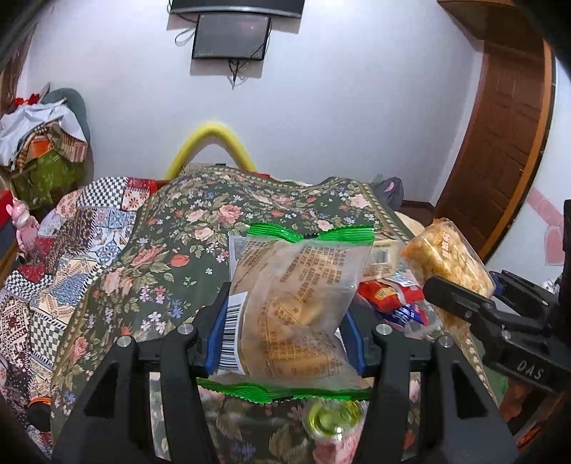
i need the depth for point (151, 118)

roughly 100.7 cm

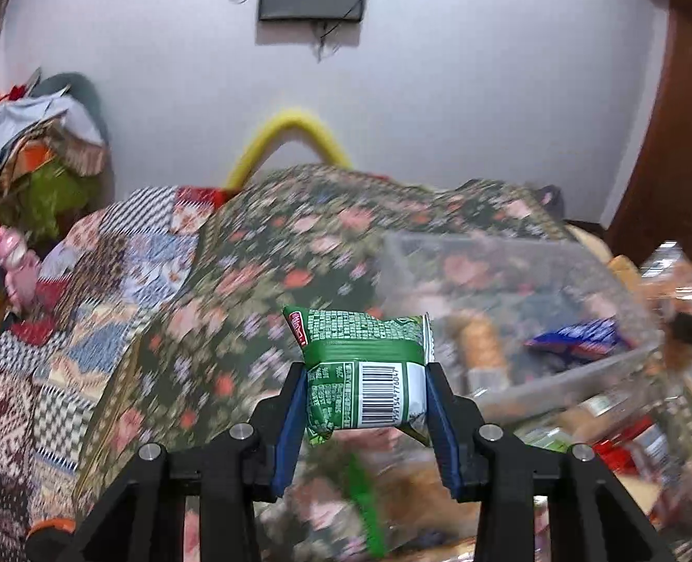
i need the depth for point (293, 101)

roughly 116.4 cm

